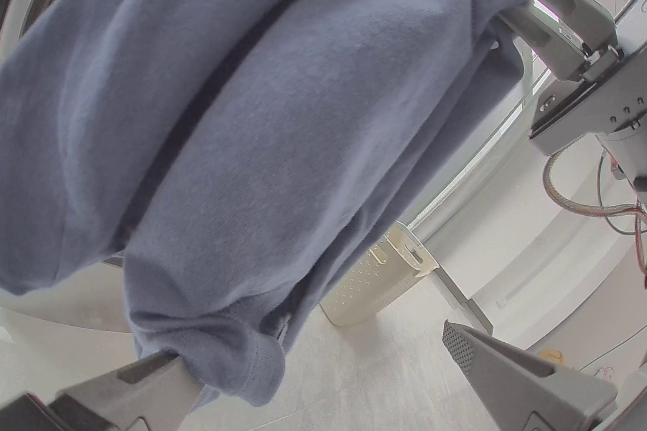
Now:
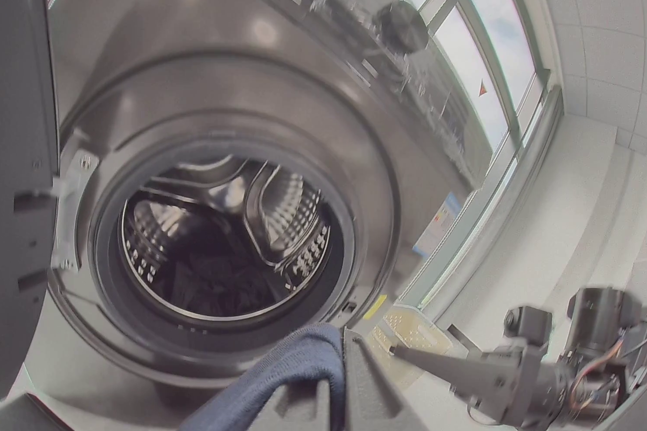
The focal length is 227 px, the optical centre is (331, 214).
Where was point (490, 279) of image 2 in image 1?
[475, 216]
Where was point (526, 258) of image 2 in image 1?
[514, 203]
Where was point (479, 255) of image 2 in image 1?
[469, 191]
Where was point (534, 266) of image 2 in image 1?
[520, 212]
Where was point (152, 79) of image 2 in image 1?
out of view
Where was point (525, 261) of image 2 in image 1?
[513, 206]
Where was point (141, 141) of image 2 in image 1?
moved
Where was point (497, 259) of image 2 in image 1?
[485, 198]
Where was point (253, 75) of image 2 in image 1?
out of view
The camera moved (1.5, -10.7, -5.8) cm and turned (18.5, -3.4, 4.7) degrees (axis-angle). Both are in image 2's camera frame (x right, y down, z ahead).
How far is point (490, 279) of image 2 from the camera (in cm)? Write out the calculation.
Same point in image 1: (475, 216)
Lens distortion: too large to triangulate
Estimated depth ~ 183.4 cm
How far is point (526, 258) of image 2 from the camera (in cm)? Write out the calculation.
Same point in image 1: (514, 203)
Lens distortion: too large to triangulate
Estimated depth ~ 169.9 cm
